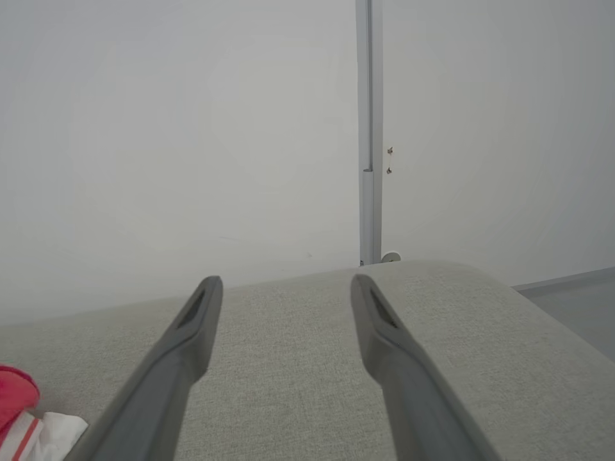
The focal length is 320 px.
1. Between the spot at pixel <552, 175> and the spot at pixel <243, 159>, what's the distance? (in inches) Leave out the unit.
27.0
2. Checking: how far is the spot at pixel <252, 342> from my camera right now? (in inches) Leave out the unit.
12.5
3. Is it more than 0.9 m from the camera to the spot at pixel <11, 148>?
No
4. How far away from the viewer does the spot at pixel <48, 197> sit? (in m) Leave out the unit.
0.467
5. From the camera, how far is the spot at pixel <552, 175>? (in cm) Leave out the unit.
74.6
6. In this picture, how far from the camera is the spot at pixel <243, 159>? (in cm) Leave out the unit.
52.7
